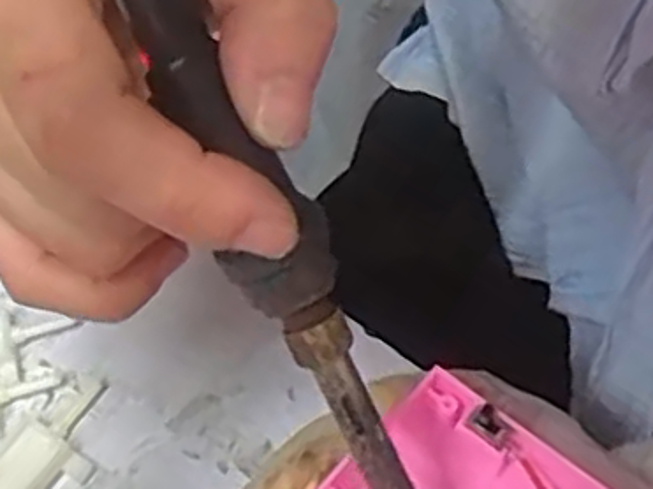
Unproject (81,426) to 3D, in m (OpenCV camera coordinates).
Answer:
(-0.069, 0.051, 0.284)

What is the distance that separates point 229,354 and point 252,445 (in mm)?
28

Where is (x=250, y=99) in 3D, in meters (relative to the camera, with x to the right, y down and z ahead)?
(-0.014, -0.027, 0.186)

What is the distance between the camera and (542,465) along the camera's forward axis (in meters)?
0.237

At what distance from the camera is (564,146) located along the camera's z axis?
1.096 feet

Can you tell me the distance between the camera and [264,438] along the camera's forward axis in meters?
0.284

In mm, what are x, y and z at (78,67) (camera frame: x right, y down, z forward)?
(-43, -30, 167)

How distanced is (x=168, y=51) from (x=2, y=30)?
31 millimetres

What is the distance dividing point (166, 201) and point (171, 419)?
0.128 meters

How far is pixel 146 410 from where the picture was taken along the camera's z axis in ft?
0.944

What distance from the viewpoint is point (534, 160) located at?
0.344 metres

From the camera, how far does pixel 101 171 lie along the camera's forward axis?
0.169m

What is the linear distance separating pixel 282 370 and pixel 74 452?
6.2cm

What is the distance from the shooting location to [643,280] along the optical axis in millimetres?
271

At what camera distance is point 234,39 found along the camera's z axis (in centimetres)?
18.6

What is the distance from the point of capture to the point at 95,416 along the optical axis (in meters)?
0.286
